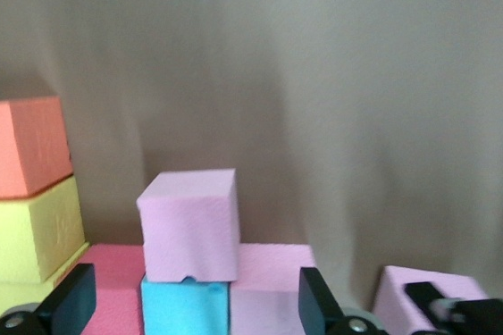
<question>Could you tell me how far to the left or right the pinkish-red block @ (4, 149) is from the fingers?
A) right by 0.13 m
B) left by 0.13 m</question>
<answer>B</answer>
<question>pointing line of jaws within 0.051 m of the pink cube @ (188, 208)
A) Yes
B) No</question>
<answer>A</answer>
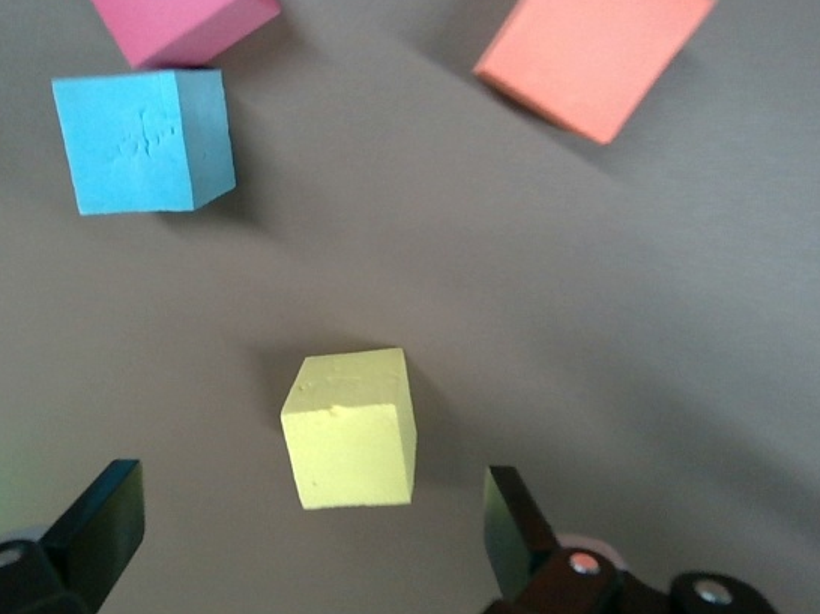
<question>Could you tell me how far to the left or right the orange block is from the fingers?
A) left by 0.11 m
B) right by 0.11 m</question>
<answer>B</answer>
